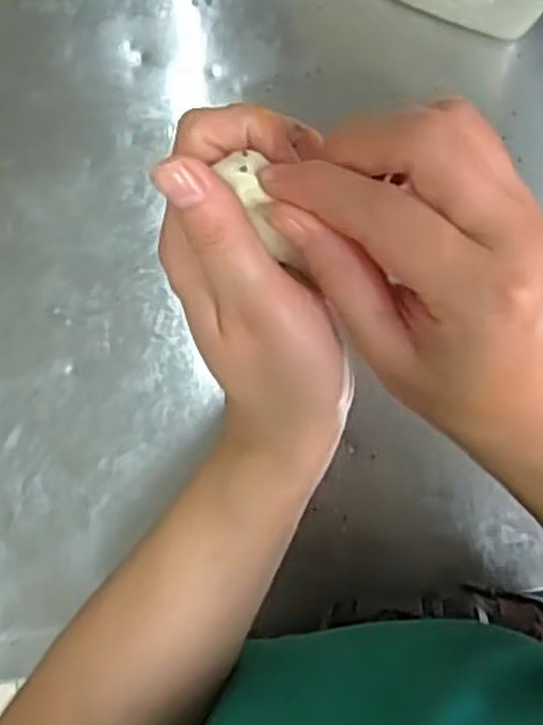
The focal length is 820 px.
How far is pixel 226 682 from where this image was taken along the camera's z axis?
346 mm

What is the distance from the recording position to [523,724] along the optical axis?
0.926 feet

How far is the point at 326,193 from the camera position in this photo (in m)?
0.237

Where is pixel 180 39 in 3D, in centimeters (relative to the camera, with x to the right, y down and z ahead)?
(-6.5, -23.7, 59.7)

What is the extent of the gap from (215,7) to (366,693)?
1.604 ft

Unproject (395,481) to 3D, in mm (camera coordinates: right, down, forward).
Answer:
(87, 80, 562)

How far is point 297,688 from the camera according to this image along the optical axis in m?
0.328

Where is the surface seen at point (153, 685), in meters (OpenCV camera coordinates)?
(-0.043, 0.122, 0.323)

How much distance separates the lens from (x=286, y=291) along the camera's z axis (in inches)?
10.21

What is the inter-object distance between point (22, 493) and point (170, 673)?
27.6 cm

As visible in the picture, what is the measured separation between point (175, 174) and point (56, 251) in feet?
1.137

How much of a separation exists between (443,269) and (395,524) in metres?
0.367

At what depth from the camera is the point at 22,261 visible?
57.2 centimetres

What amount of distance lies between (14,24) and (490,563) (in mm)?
508

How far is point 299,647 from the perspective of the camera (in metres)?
0.382

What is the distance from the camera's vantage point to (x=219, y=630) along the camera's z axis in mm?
330

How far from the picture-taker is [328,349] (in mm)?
271
